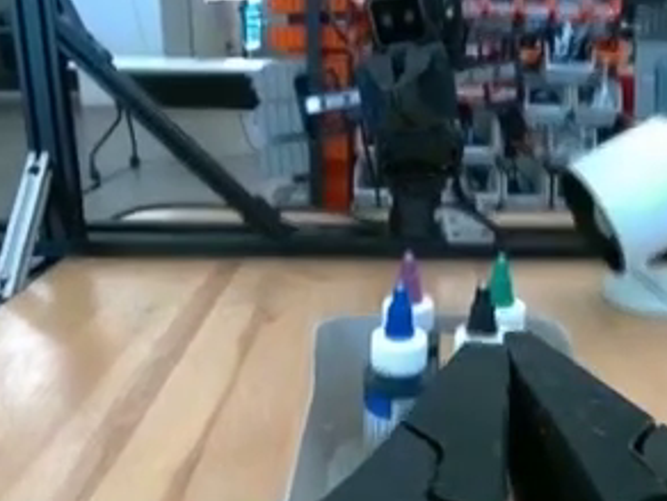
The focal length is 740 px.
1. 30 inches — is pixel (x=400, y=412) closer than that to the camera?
yes
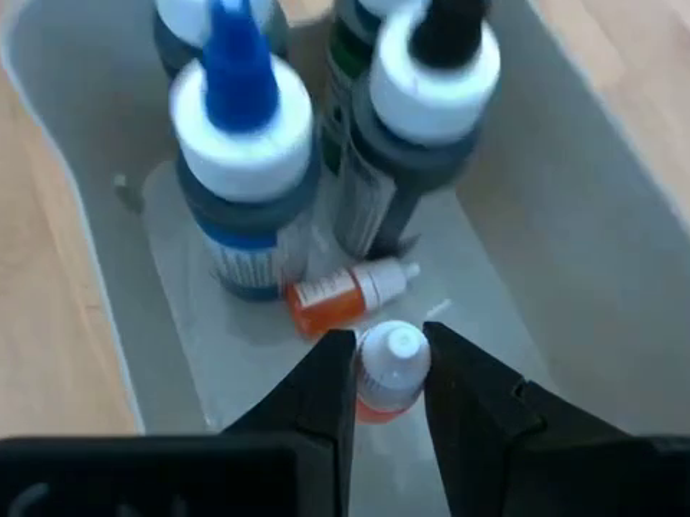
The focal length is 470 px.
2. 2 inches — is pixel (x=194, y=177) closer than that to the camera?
no
